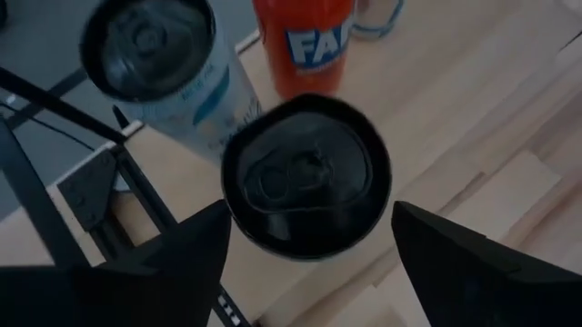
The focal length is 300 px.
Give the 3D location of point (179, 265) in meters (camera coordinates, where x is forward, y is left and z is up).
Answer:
(0.061, 0.024, -0.021)

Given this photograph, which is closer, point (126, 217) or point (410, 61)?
point (410, 61)

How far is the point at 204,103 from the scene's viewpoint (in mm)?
119

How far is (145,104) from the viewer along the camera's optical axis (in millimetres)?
106

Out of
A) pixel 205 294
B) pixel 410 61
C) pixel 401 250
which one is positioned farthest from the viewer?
pixel 410 61

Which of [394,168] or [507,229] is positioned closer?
[394,168]

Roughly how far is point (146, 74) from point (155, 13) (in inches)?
1.00

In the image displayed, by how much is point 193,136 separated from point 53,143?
1.532m

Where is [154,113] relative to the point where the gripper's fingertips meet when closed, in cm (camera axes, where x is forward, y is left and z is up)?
(0.2, 6.3, 3.9)

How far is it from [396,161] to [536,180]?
0.153m

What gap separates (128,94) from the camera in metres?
0.110

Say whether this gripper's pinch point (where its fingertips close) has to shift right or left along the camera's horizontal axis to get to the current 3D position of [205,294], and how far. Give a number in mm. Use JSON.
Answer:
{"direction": "left", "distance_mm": 33}

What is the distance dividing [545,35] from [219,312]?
382mm

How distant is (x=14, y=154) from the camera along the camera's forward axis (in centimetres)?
12.5

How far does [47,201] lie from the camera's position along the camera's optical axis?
0.391 feet

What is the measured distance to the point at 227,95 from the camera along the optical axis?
13.0 cm

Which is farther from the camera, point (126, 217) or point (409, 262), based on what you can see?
point (126, 217)

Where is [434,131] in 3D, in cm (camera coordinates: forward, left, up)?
(25.5, -12.3, 3.1)

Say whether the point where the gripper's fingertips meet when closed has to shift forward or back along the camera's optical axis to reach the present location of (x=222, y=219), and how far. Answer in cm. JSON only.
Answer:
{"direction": "back", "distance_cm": 2.2}

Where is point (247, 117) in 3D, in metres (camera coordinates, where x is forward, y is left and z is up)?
(0.160, 0.025, 0.026)

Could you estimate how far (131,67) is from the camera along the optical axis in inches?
4.39

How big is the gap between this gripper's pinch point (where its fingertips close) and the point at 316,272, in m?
0.185

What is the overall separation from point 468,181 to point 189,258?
296 mm

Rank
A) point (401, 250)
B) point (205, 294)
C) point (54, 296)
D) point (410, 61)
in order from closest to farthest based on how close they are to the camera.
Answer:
point (54, 296) < point (205, 294) < point (401, 250) < point (410, 61)

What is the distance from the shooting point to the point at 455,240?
0.075m

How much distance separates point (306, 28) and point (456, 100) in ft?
0.549

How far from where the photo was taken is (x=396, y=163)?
9.85 inches
